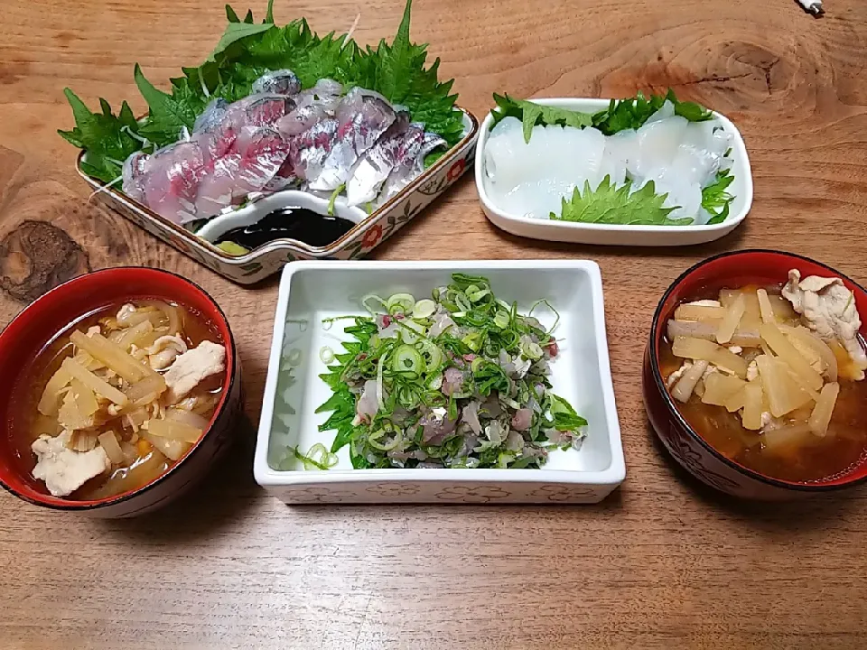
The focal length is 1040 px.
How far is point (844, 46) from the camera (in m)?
0.680
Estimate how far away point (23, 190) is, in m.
0.617
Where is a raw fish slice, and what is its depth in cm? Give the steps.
Location: (353, 135)
Edge pixels: (321, 190), (377, 93)
Size in pixels = √((377 - 321)² + (190 - 93)²) = 112 px
Real size ≈ 6.4 cm
Distance = focal length × real size / size in pixels = 1040 × 6.4 / 112 = 59.4 cm
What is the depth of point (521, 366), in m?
0.519
